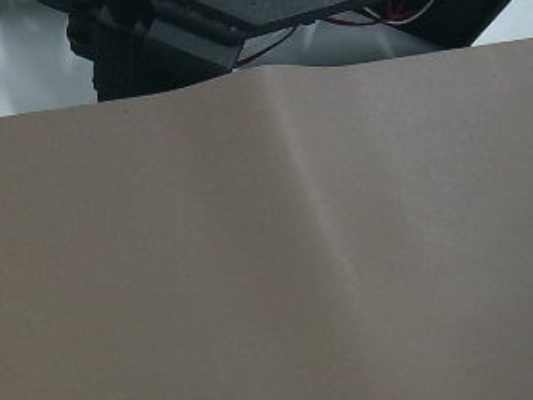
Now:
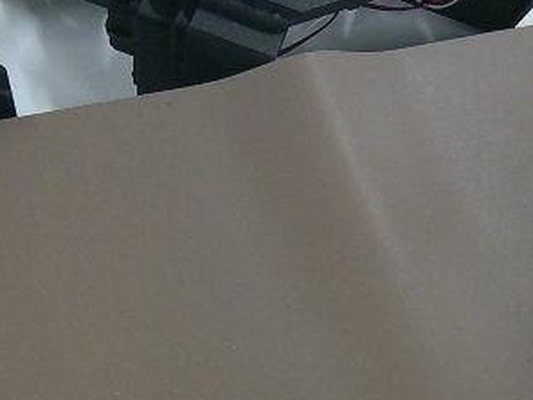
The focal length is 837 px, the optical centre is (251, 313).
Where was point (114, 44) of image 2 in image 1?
[75, 49]
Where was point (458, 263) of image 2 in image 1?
[403, 276]
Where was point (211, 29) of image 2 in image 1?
[168, 40]
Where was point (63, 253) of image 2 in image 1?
[15, 257]
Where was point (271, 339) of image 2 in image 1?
[218, 347]
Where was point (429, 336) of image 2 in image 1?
[373, 346]
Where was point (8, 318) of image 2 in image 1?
out of view
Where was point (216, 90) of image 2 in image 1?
[172, 100]
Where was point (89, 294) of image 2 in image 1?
[39, 298]
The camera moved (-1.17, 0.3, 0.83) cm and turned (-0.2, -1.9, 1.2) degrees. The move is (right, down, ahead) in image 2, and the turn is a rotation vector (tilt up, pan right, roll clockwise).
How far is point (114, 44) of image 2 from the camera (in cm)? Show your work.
Same point in image 1: (75, 49)
Lens distortion: small
Without the rotation = (75, 49) rotated by (0.2, 1.9, -1.2) degrees = (98, 51)
Shift in x = 98 - 114 = -16 px
Pixels from centre = 98 - 251 = -153 px
Depth = (focal length * move right - pixels from centre * move ahead) / shift = (837 * (-1.17) - (-153) * 0.83) / (-16) = (-979.29 - (-126.99)) / (-16) = -852.3 / (-16) = 53.3 cm
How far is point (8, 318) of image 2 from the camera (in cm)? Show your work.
Same point in image 1: out of view, so can't triangulate
Estimated depth ~ 39.3 cm
